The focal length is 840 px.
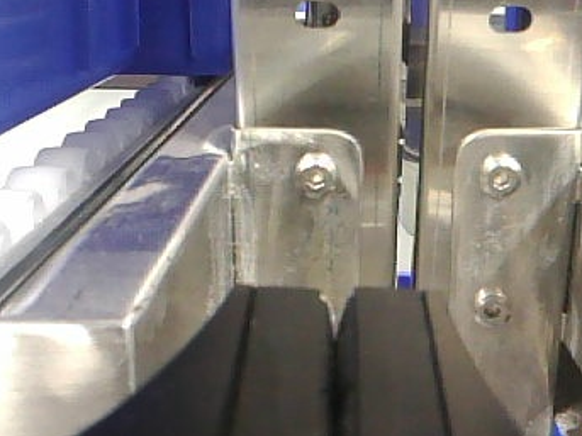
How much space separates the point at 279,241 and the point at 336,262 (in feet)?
0.064

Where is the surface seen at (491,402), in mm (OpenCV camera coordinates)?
(21, 19, 87)

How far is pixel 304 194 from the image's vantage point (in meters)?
0.252

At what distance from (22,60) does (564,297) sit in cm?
26.3

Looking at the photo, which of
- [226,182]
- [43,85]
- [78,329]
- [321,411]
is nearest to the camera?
[321,411]

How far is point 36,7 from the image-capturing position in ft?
1.316

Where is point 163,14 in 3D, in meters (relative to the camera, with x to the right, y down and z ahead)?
(-0.092, -0.148, 0.604)

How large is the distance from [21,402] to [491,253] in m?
0.159

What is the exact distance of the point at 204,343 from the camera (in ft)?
0.324

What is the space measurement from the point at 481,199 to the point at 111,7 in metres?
0.327

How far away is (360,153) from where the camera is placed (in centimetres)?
24.8

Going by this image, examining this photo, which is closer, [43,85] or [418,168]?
[418,168]

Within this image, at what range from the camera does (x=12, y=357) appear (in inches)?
5.42

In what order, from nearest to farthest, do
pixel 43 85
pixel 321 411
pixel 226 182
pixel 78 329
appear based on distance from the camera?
pixel 321 411, pixel 78 329, pixel 226 182, pixel 43 85

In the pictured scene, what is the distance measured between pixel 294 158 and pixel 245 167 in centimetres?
1.5

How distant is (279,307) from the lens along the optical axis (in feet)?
0.360

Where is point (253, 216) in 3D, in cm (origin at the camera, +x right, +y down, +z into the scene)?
(-1.2, -0.1, 25.9)

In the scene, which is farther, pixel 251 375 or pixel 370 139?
pixel 370 139

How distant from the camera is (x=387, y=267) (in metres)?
0.275

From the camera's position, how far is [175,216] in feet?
0.665

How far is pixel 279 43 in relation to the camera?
23.9 centimetres

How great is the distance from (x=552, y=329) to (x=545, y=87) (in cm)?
7.8

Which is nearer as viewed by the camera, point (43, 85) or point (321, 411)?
point (321, 411)
